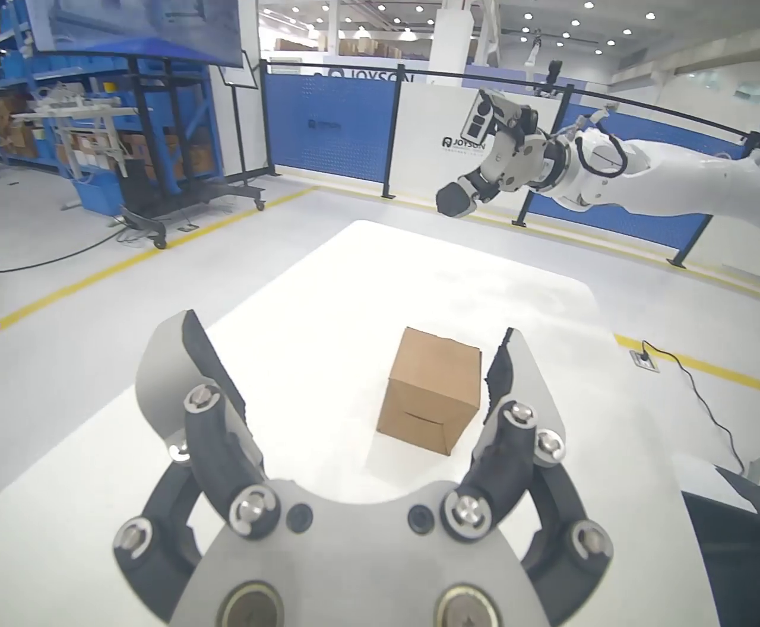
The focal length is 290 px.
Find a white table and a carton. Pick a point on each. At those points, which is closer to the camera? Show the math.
White table: at (535, 309), depth ≈ 53.1 cm
Carton: at (431, 393), depth ≈ 23.5 cm
Depths: 23.5 < 53.1
Closer to the camera: carton
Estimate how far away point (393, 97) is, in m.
2.64
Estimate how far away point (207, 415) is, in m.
0.07
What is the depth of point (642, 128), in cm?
206.7
